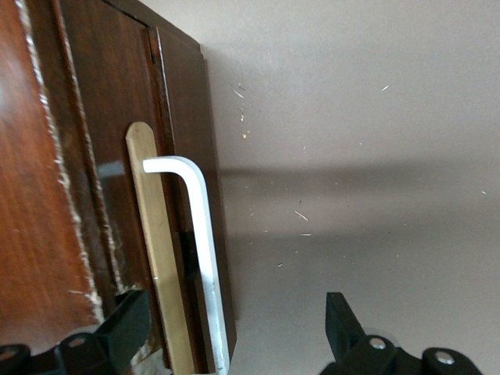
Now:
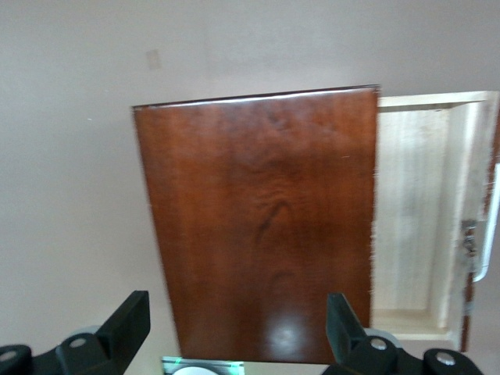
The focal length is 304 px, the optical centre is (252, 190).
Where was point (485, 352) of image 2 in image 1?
out of view
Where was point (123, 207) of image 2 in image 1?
out of view
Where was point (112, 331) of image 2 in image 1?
on the gripper
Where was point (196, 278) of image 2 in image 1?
out of view
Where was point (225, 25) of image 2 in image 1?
out of view
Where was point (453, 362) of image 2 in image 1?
on the gripper
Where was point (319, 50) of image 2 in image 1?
out of view
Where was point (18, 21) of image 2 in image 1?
out of view
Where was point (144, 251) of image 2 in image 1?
out of view
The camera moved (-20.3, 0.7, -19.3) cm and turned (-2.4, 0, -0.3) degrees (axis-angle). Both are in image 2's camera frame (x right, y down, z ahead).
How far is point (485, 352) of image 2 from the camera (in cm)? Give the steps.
Match in image 1: out of view, so can't triangulate
Depth by eye ≈ 59.1 cm
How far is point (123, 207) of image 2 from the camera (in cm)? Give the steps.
Match in image 1: out of view, so can't triangulate
Depth by eye ≈ 60.5 cm
